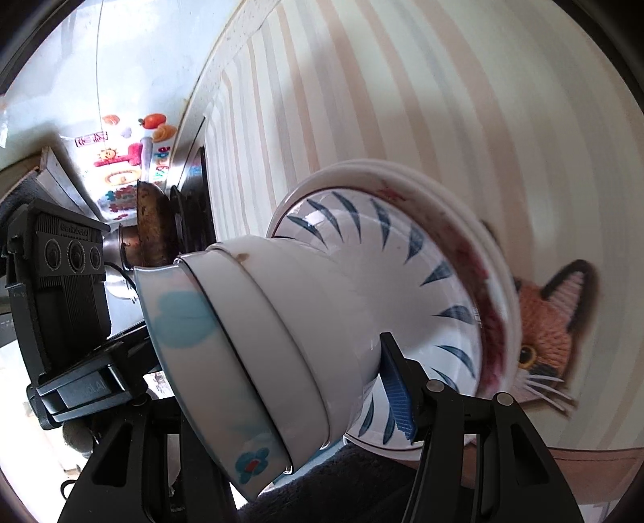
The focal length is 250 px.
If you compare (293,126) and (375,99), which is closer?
(375,99)

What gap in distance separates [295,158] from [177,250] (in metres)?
0.35

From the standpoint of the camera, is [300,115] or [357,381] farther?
[300,115]

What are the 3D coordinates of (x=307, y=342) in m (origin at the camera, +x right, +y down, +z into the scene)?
(-0.004, 0.022, 0.078)

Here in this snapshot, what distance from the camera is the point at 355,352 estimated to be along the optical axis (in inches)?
3.50

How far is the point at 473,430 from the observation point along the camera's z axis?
6.3 centimetres

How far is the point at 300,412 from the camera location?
0.07 metres

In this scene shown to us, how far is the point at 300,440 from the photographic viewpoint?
0.236 feet

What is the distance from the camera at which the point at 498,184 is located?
0.09 metres

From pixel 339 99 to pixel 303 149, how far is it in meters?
0.05

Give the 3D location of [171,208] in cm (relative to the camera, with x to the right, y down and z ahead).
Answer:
(-29.9, -13.1, 42.1)

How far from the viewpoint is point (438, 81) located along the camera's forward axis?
8.8 cm

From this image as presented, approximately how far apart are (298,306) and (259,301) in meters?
0.01

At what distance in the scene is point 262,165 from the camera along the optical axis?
0.781 feet

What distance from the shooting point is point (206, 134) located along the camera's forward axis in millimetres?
375

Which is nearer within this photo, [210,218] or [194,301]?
[194,301]

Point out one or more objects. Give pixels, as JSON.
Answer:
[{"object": "blue-leaf plate", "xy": [422, 262]}]

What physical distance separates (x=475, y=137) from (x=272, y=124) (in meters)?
0.19
